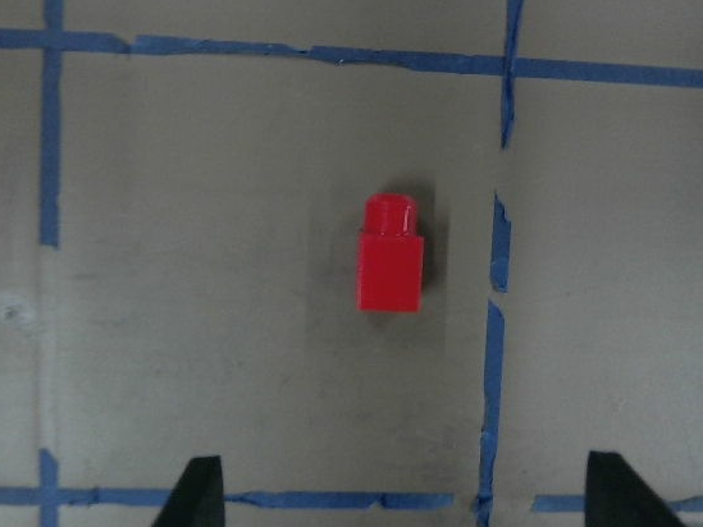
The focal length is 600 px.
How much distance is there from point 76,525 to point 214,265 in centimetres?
16.2

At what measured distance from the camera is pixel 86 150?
1.005ft

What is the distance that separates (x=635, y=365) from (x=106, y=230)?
297mm

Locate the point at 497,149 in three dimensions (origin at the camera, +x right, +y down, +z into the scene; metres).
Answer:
(0.078, -0.061, 0.316)

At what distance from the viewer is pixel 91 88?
30.3 cm

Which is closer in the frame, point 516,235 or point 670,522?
point 670,522

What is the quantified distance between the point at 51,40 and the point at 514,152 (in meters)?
0.24

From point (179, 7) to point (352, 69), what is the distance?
93 millimetres

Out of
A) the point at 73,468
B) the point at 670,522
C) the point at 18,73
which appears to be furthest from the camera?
the point at 73,468

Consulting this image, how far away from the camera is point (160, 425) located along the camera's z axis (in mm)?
324

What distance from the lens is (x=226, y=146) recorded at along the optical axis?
12.19 inches

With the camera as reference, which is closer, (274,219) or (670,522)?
(670,522)

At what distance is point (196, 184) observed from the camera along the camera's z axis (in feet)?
1.02

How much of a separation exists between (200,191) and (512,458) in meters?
0.23

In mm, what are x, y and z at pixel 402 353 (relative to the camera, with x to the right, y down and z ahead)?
(28, 49, 326)

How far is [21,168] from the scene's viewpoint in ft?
1.00

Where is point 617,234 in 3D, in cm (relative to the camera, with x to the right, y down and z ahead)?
(14.6, -1.6, 32.4)

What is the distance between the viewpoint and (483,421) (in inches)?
13.07

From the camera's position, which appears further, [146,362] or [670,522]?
[146,362]

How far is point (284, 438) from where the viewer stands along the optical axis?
0.33 meters

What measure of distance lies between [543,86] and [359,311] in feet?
0.51

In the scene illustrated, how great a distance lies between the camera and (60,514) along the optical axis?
1.070 ft

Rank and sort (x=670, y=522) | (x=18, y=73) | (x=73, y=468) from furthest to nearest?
(x=73, y=468)
(x=18, y=73)
(x=670, y=522)
